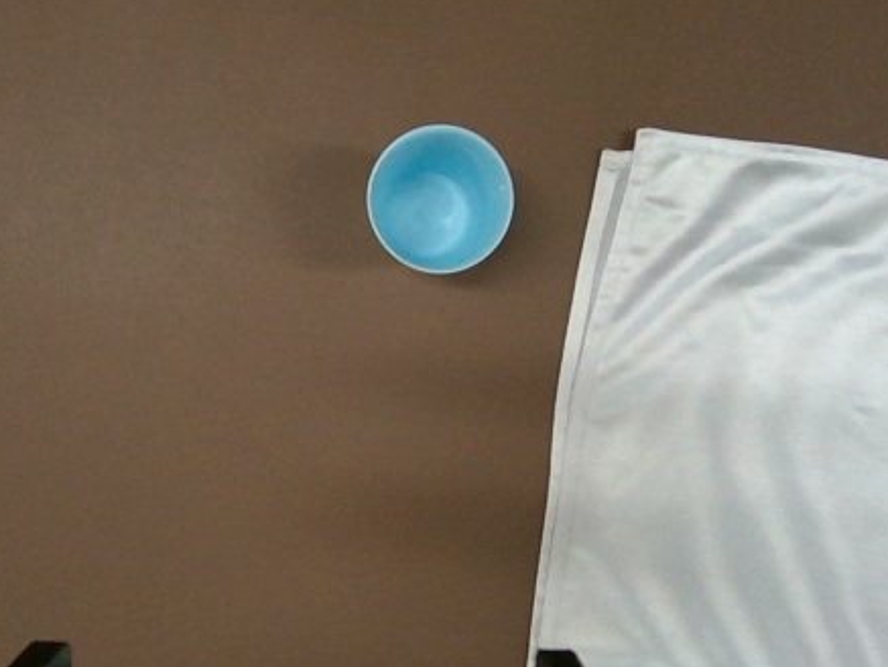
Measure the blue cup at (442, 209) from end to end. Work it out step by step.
Actual span ≈ 8.5 cm
Edge pixels: (428, 127), (453, 274)
Span in pixels = √((453 − 428)² + (274 − 127)²) = 149 px
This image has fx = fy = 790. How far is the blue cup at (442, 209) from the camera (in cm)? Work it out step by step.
Depth = focal length × actual span / span in pixels = 790 × 8.5 / 149 = 45.1 cm
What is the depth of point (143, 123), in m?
0.490
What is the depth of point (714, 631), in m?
0.522
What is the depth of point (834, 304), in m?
0.498
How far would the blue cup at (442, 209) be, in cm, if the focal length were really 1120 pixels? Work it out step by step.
Depth = focal length × actual span / span in pixels = 1120 × 8.5 / 149 = 63.9 cm
